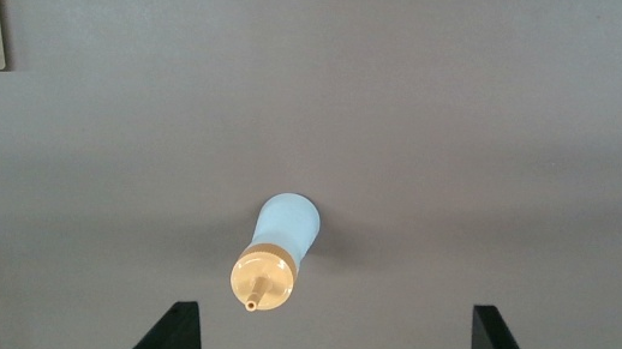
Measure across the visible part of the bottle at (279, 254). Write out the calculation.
Physical size ≈ 4.8 cm
Edge pixels: (251, 241), (300, 265)
Size in the image = sqrt((300 - 251)^2 + (265 - 241)^2) = 55 px
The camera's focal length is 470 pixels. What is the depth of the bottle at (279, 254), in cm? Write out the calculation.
Depth = focal length * physical size / size in the image = 470 * 4.8 / 55 = 41.0 cm
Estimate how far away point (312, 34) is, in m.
0.50
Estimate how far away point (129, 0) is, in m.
0.50
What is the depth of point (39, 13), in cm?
49.9
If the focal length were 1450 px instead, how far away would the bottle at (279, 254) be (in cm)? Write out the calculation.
Depth = focal length * physical size / size in the image = 1450 * 4.8 / 55 = 126.5 cm
